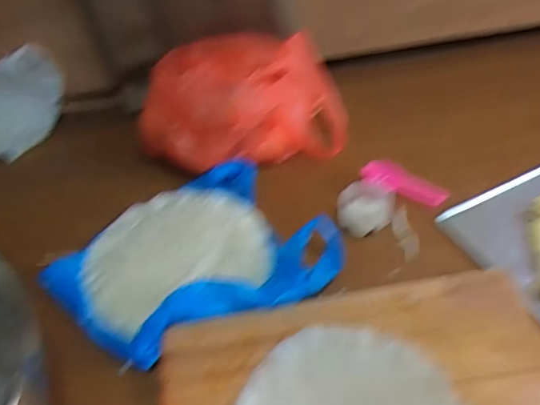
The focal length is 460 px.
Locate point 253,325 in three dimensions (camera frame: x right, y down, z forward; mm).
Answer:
(-16, 122, 455)

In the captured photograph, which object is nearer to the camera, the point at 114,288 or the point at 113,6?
the point at 114,288

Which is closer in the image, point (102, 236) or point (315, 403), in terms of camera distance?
point (315, 403)

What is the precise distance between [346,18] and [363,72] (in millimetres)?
100

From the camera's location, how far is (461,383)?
383 mm

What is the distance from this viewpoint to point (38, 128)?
2.455 ft

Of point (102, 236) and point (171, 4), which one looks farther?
point (171, 4)

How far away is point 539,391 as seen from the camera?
371 millimetres

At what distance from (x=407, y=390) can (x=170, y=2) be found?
0.585 meters

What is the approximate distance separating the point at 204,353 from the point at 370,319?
162 millimetres

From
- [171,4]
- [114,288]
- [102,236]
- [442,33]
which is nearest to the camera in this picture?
[114,288]

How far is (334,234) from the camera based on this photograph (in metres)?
0.491

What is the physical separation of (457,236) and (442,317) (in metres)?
0.142

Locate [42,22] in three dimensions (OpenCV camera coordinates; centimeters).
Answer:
(-37.8, -29.9, 78.0)

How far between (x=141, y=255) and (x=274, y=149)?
0.751ft

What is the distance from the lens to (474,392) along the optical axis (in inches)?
14.86

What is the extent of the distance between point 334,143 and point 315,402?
38.9 centimetres

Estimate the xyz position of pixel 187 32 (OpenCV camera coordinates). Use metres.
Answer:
(-0.122, -0.252, 0.683)

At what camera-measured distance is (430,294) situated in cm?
44.6

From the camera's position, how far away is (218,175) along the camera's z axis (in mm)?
634

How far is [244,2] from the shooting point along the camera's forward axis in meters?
0.680

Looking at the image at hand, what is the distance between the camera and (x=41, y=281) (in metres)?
0.533

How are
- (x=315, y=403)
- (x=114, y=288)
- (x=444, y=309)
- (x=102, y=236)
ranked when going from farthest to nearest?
(x=102, y=236), (x=114, y=288), (x=444, y=309), (x=315, y=403)
